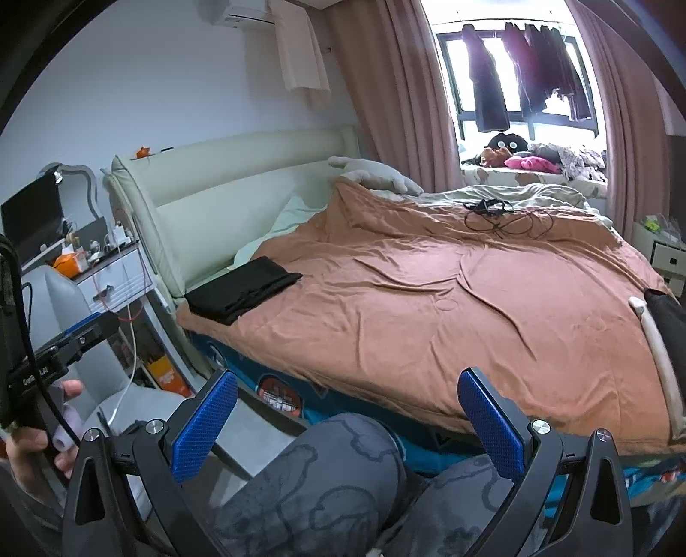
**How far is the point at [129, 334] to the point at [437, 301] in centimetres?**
119.3

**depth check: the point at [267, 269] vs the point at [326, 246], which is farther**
point at [326, 246]

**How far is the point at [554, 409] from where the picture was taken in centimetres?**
29.2

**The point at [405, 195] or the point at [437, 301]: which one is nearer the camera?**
point at [437, 301]

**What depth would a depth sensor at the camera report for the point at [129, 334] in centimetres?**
85.0

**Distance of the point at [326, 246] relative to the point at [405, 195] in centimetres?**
75.5

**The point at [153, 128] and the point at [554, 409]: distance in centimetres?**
175.8

